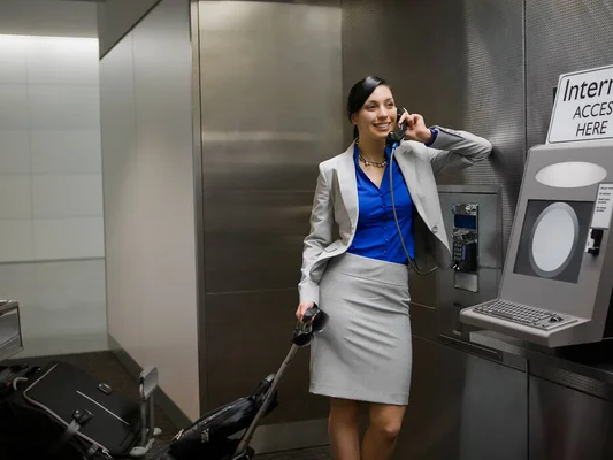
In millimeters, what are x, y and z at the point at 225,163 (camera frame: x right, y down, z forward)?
(-425, -349, 4620)

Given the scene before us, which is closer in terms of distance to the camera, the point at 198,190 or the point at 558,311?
the point at 558,311

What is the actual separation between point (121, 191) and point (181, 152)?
5.42 feet

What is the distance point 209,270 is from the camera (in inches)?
182

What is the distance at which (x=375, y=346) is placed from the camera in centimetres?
331

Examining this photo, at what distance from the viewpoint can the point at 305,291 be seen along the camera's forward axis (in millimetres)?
3327

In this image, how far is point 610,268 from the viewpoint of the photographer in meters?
2.58

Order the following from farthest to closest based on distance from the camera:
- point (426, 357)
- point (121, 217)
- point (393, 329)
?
point (121, 217) → point (426, 357) → point (393, 329)

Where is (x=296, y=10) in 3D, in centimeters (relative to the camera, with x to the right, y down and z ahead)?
(-6, -120, 477)

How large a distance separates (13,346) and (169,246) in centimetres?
165

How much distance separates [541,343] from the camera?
256cm

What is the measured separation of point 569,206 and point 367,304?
904mm

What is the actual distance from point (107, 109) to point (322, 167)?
11.6 ft

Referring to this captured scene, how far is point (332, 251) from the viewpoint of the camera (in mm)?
3354

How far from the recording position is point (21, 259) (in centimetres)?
617

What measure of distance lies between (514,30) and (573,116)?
0.59m

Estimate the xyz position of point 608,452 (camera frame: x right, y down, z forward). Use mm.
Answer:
(1017, 748, 2922)

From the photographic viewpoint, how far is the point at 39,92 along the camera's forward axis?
6.26m

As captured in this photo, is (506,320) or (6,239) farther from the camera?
(6,239)

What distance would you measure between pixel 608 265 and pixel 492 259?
0.98m

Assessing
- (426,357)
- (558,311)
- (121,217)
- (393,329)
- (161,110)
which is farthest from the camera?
(121,217)

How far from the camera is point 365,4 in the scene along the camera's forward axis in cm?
459

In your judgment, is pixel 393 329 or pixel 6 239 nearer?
pixel 393 329
